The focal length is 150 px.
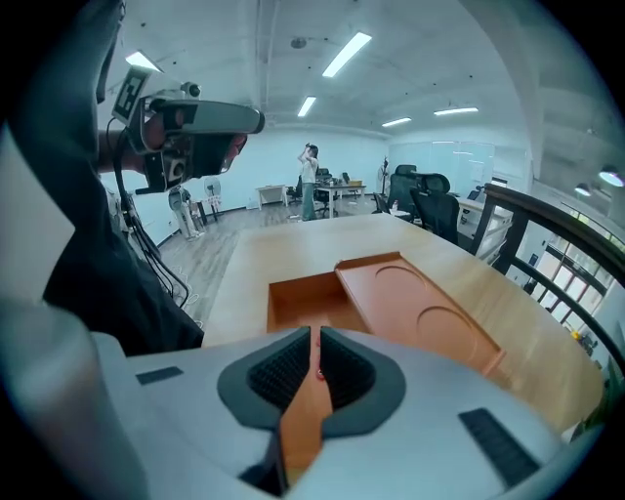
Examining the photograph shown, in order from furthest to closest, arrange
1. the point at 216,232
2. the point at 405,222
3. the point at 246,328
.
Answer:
the point at 216,232 → the point at 405,222 → the point at 246,328

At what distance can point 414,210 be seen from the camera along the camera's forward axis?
1.707 meters

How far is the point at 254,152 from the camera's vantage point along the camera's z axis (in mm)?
4227

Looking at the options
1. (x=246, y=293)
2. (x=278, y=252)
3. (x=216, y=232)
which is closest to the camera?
(x=246, y=293)

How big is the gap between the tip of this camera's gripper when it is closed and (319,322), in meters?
0.150

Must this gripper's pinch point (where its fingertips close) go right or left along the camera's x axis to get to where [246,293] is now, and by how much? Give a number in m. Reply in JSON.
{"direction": "left", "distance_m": 0.142}

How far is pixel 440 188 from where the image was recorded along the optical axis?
0.784 meters

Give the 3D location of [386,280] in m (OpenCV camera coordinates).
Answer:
(0.119, 0.044, 0.223)

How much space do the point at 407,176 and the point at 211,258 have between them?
3.237 m

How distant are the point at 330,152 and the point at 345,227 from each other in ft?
18.008

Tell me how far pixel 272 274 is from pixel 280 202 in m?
5.469

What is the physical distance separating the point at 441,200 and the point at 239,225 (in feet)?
12.376

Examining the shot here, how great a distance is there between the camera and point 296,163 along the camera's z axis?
15.434 feet

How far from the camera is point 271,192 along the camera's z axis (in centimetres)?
506.4

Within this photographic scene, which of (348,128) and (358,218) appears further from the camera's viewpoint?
(348,128)

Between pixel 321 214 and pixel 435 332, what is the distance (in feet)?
12.493

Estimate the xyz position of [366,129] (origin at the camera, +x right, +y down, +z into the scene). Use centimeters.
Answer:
(207.0, -475.4, 447.6)

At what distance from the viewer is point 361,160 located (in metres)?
5.105

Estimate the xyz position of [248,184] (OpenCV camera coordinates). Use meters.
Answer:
(-2.221, -2.412, 4.611)

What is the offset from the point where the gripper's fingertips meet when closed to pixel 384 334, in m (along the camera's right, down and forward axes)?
(0.089, 0.040, 0.041)

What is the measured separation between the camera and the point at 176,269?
5.943ft

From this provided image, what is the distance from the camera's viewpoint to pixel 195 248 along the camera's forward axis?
2403mm

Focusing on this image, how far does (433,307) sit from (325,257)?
30.3 centimetres

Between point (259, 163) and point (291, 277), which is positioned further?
point (259, 163)

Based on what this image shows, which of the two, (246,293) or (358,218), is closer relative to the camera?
(246,293)

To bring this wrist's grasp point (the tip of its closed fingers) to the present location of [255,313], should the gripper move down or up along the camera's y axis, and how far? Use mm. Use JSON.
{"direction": "down", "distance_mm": 64}

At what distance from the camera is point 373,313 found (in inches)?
6.84
